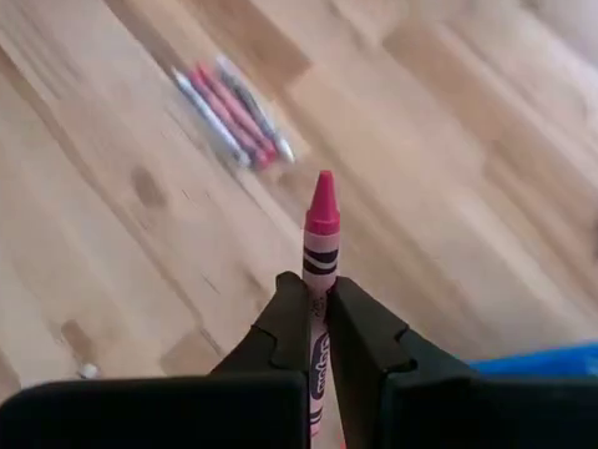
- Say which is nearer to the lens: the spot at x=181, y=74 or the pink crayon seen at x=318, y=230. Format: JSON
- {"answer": "pink crayon seen at x=318, y=230"}
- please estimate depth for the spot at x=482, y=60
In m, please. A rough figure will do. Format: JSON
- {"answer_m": 0.29}
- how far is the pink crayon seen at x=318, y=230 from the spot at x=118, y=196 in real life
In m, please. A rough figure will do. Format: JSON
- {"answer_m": 0.24}
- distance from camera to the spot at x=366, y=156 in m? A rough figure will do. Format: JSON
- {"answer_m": 0.28}
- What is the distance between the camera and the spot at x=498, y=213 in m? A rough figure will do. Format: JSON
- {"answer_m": 0.27}
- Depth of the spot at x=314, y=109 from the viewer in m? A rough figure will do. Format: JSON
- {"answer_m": 0.29}
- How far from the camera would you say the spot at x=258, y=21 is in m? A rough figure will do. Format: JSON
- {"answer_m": 0.31}
